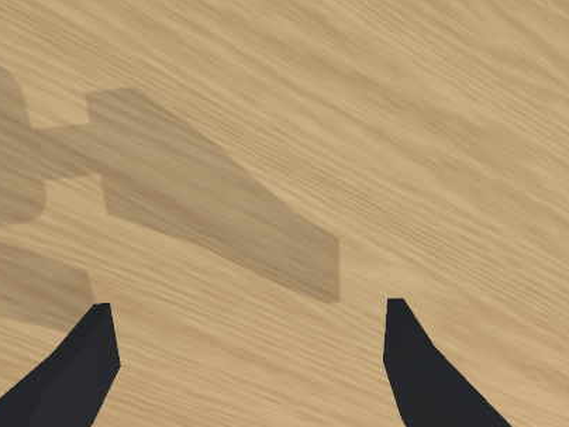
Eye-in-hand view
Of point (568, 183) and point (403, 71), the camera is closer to point (403, 71).
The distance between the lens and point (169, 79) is twelve centimetres.
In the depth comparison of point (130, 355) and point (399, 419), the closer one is point (130, 355).
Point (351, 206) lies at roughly fourteen centimetres from the camera.
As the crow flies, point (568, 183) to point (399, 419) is ten centimetres.
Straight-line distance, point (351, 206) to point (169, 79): seven centimetres.
